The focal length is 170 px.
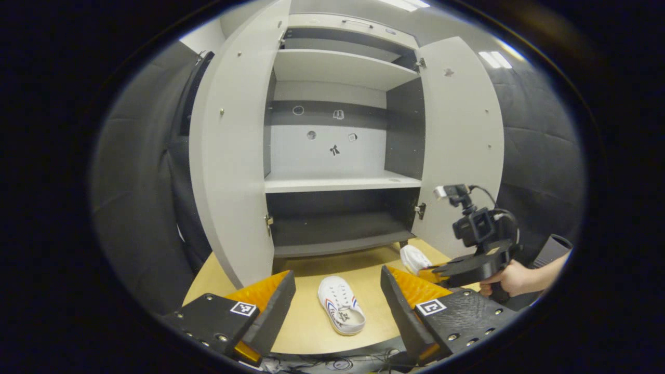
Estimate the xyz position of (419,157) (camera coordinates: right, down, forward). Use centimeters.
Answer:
(27.4, -11.5, 46.9)

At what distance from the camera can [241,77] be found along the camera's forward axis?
0.15 m

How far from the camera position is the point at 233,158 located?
190mm

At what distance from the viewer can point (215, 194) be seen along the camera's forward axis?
0.472 ft

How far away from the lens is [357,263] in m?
0.50

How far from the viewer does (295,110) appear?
54.3 cm

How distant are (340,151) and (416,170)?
0.30 m

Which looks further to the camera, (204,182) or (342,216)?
(342,216)

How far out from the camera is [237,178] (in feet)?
0.69

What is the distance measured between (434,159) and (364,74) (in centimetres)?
41.7

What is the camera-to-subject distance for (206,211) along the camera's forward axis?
0.13 m

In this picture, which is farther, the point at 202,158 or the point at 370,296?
the point at 370,296

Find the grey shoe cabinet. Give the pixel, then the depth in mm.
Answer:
[337,182], 418 mm

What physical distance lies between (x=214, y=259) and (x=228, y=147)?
0.55m

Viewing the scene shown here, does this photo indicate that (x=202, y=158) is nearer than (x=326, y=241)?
Yes

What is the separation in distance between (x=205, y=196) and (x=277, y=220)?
1.634 ft

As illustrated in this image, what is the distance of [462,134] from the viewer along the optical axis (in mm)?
295

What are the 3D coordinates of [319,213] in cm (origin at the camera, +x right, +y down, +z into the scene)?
(-5.6, 11.4, 67.1)
